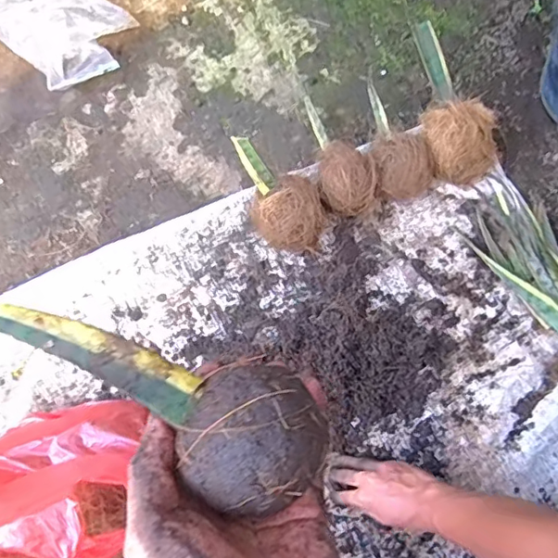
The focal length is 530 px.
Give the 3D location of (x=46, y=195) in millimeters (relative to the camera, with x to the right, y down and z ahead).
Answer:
(-369, -134, 862)

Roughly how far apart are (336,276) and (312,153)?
213mm

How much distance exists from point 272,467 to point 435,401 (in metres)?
0.565

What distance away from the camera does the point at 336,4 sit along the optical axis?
3.099 feet

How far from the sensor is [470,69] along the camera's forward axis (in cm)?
88.0

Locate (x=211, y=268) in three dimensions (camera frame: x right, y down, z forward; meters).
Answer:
(-0.100, -0.016, 0.800)

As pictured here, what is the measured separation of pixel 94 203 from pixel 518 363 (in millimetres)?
684

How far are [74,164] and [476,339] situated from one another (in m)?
0.687

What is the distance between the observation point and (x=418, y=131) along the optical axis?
769 mm

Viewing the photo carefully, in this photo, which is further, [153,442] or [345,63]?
[345,63]

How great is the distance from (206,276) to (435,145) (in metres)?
0.388

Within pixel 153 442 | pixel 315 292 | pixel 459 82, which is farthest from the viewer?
pixel 459 82

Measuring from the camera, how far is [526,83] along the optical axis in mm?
858

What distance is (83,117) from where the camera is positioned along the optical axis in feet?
2.980

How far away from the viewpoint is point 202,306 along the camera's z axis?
793 millimetres

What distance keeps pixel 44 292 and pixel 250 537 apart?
2.263ft

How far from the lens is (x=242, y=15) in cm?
95.7

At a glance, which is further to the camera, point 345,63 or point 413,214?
point 345,63

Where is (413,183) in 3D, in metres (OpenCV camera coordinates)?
(0.198, -0.139, 0.763)

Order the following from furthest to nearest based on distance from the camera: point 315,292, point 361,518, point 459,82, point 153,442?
1. point 459,82
2. point 315,292
3. point 361,518
4. point 153,442

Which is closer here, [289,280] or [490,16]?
[289,280]

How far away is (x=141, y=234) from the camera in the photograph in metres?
0.824

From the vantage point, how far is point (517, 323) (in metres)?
0.744
